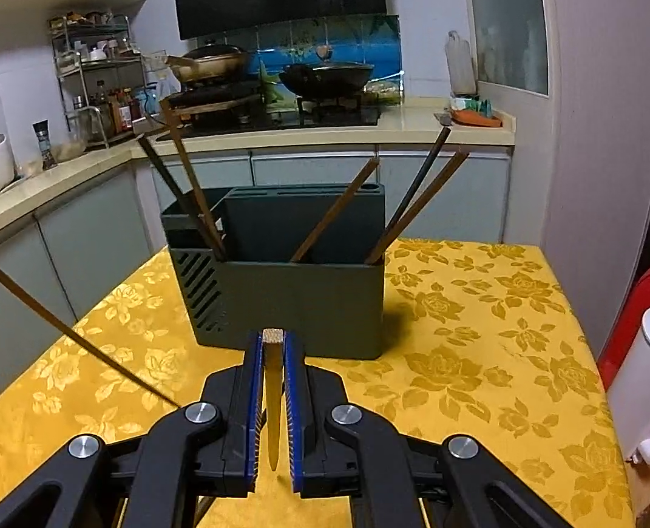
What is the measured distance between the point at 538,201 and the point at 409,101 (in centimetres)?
82.7

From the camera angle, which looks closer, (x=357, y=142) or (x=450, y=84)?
(x=357, y=142)

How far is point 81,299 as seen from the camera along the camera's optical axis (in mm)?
920

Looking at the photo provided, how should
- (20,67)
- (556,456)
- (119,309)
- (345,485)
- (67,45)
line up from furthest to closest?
(67,45) > (20,67) > (119,309) > (556,456) > (345,485)

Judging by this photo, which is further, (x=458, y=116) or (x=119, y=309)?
(x=458, y=116)

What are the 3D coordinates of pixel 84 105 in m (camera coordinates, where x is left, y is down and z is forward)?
(0.926, -0.628, 1.148)

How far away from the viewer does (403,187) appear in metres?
1.008

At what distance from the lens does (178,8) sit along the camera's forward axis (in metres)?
1.181

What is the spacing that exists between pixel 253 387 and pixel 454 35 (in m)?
1.521

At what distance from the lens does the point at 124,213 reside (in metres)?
1.108

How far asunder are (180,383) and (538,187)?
799 millimetres

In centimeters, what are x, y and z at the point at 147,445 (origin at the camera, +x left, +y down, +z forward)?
(3.3, 3.6, 6.1)

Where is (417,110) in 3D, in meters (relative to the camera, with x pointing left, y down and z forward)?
(-0.353, -0.555, 1.268)

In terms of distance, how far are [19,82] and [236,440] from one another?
59.14 inches

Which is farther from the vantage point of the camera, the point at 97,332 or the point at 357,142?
the point at 357,142

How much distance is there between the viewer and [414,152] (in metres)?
0.955

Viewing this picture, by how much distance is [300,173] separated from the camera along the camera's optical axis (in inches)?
40.96

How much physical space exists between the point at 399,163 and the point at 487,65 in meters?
0.585

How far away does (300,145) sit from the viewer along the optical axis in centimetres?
100.6

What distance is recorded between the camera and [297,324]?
36.5cm

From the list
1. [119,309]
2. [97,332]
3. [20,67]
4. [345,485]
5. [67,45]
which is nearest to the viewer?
[345,485]

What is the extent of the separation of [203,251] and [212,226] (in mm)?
32

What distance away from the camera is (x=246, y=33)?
4.369 ft
